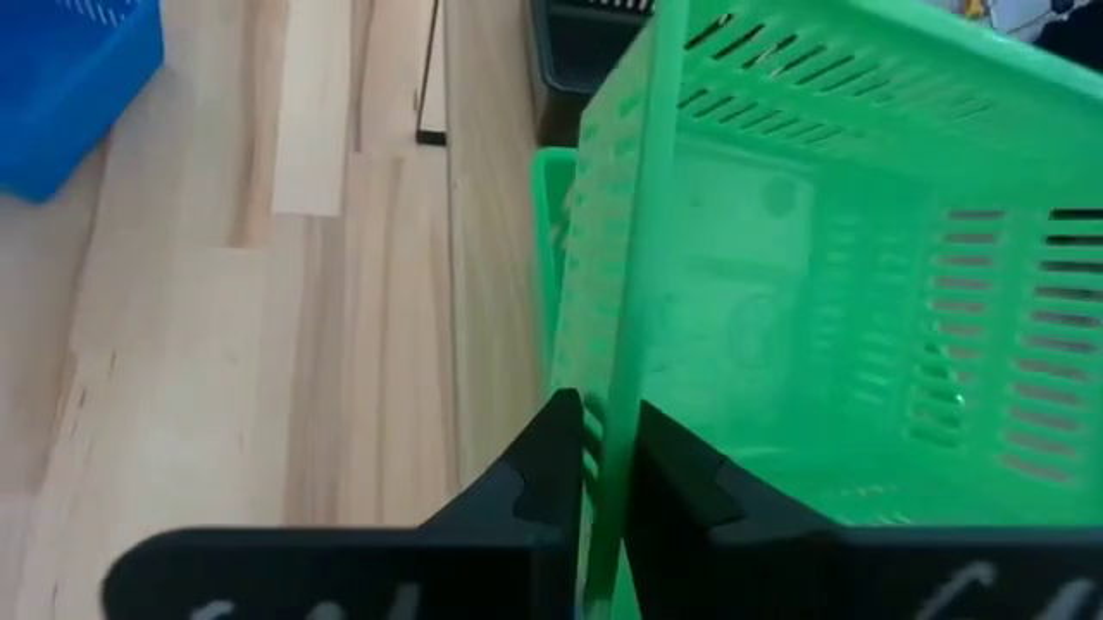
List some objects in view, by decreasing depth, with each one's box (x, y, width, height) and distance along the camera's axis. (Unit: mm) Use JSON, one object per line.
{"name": "blue plastic basket", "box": [0, 0, 164, 202], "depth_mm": 347}
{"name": "black plastic basket", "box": [524, 0, 131, 146], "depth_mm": 276}

